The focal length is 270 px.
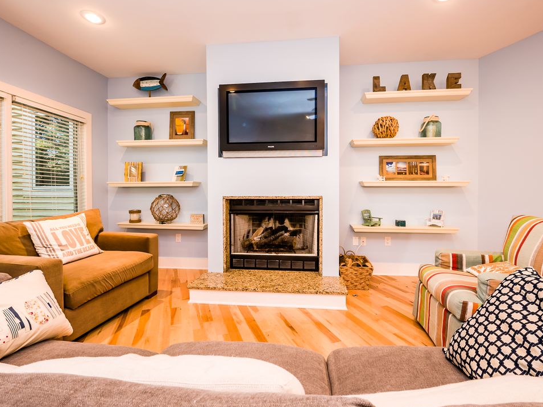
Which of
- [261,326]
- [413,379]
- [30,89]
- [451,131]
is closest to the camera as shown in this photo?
[413,379]

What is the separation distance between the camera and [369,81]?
341cm

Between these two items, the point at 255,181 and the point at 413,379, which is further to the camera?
the point at 255,181

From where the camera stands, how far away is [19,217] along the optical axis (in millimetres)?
2627

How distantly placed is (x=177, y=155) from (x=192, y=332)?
2407 millimetres

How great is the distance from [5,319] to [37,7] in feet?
8.74

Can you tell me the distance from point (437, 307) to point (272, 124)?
84.6 inches

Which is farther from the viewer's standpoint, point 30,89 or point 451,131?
point 451,131

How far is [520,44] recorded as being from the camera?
2.89 meters

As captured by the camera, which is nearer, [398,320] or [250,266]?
[398,320]

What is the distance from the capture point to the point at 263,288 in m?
2.52

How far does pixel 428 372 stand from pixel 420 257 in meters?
2.86

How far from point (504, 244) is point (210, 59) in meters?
3.20

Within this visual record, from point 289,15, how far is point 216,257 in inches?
97.5

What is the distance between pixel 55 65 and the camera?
2.95 metres

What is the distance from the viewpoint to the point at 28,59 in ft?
8.69

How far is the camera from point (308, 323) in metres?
2.21

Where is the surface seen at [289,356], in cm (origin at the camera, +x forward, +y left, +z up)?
(97, -6, -55)

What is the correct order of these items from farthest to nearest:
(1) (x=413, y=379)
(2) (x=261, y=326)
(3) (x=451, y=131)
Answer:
(3) (x=451, y=131) > (2) (x=261, y=326) > (1) (x=413, y=379)

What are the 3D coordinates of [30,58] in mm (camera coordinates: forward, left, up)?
(2672, 2432, 1459)

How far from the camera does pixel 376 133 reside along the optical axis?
129 inches

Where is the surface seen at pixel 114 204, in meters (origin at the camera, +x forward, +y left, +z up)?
(3.79, 2.24, -0.02)

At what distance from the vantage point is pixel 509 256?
1.93 metres
